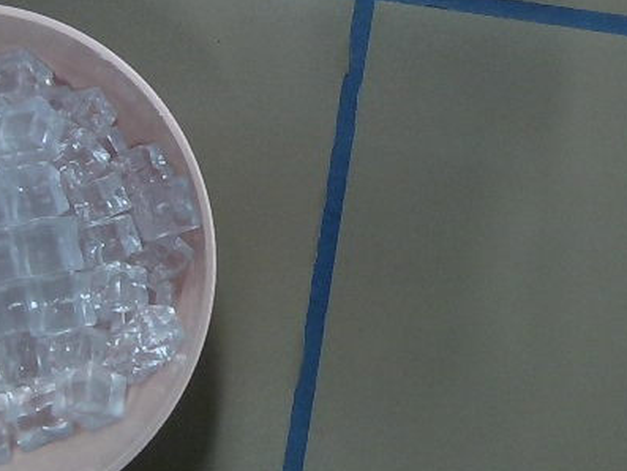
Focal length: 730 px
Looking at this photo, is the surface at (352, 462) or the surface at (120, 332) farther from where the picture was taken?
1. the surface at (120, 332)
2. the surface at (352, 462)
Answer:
2.
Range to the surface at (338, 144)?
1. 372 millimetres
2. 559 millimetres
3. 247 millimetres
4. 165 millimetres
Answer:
1.
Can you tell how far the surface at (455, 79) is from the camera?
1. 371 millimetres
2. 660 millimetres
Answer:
1.
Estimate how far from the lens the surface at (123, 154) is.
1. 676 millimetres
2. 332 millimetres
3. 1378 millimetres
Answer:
2.
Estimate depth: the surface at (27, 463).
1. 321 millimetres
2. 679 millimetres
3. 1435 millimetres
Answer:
1.
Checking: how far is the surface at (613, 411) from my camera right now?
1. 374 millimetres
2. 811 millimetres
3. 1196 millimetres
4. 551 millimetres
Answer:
1.
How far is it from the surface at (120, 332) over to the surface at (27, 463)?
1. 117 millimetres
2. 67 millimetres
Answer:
2.
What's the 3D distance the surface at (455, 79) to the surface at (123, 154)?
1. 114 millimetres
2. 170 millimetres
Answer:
2.
